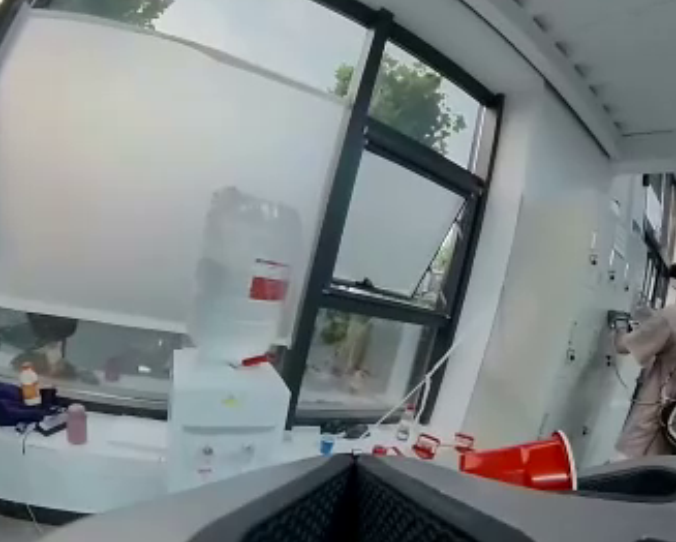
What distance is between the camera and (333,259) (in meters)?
1.436

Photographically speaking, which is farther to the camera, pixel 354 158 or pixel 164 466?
pixel 354 158

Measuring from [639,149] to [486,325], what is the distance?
88.92 inches

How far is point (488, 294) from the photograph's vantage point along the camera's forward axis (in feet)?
5.307

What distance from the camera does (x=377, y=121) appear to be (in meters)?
1.483

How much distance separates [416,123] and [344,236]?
818 millimetres

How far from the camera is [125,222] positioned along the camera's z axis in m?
1.134

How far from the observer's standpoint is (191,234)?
124.8 centimetres

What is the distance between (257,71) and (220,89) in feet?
0.636

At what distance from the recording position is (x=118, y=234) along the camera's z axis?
1.129 metres

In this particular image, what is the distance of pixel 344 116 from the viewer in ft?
4.774

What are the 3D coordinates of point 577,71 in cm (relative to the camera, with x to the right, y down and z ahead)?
(164.5, -146.6, 166.6)

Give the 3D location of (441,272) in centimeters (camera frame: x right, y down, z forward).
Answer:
(66.3, 0.1, 193.8)

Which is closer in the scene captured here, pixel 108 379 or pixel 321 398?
pixel 108 379

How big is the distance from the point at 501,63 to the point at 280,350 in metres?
2.137

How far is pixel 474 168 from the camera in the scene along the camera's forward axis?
190.9 cm

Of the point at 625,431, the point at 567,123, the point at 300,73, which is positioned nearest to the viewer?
the point at 625,431

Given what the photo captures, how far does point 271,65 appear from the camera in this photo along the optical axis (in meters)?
1.318

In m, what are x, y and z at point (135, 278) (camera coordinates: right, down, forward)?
(-0.826, 0.017, 1.168)

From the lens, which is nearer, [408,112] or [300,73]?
[300,73]

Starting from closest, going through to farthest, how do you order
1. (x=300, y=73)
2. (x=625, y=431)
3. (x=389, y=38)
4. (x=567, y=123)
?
(x=625, y=431), (x=300, y=73), (x=389, y=38), (x=567, y=123)

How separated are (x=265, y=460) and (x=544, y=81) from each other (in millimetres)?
2534

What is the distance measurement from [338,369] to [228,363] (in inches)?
39.11
